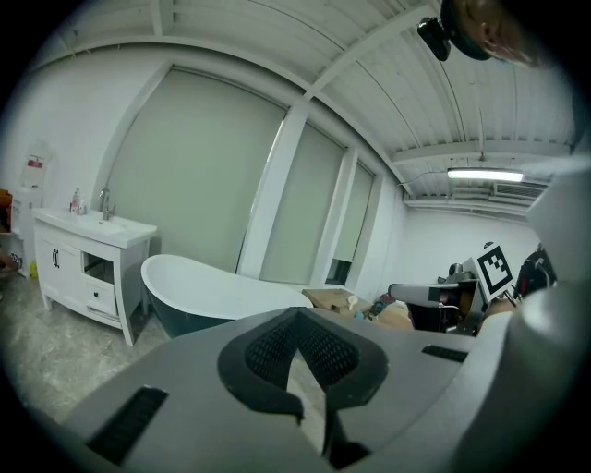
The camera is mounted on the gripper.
(1) So how far away from us is the bathtub at pixel column 212, row 291 in this picture? Reply in plain English.
Solution: Looking through the camera, the bathtub at pixel column 212, row 291 is about 3.4 feet away.
(2) what's the gap in depth from the surface at column 262, row 224 to the surface at column 406, row 198
Reply in plain English.
Solution: Along the depth axis, the surface at column 406, row 198 lies beyond the surface at column 262, row 224 by 4.9 feet.
(3) What distance separates the surface at column 308, row 148 from the camera? Reply in plain English.
Solution: The range from the camera to the surface at column 308, row 148 is 5.4 feet.
(4) Looking at this photo, is the surface at column 175, row 303 or the surface at column 244, row 162 farther from where the picture was taken? Reply in plain English.
Solution: Seen from the camera, of the surface at column 175, row 303 and the surface at column 244, row 162 the further one is the surface at column 244, row 162.
